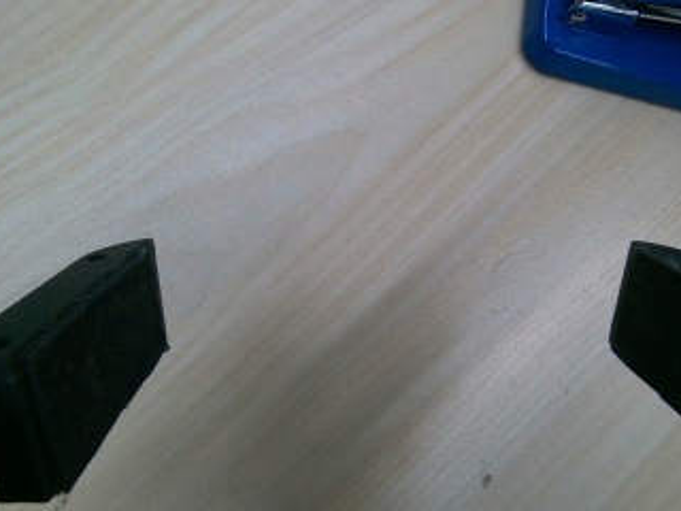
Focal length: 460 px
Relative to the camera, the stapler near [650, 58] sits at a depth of 148 millimeters.
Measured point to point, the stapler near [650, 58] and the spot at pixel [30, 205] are 197 millimeters apart.
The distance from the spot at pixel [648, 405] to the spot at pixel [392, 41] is 140 millimeters.
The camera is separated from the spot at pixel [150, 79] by 142 millimeters.
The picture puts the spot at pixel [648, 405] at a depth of 137 millimeters.
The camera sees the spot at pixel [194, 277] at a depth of 133 millimeters.
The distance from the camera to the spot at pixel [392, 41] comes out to 151 millimeters.
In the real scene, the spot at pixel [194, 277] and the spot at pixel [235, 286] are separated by 12 millimeters, point to point.
